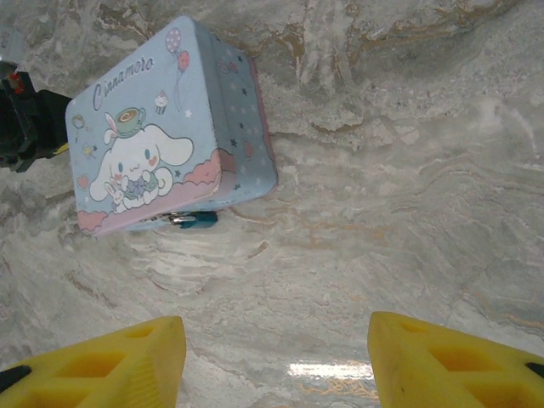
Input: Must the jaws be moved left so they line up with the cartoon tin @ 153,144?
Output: yes
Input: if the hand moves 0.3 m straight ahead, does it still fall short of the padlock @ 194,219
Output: no
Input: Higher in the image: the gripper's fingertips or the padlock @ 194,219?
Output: the padlock @ 194,219
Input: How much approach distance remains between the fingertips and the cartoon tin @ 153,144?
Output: 6.7 in
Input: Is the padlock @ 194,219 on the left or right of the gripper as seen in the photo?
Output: left
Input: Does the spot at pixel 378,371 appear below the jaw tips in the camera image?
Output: yes
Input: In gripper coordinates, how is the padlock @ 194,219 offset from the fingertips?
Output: 2.8 in left; 2.6 in down; 7.3 in forward
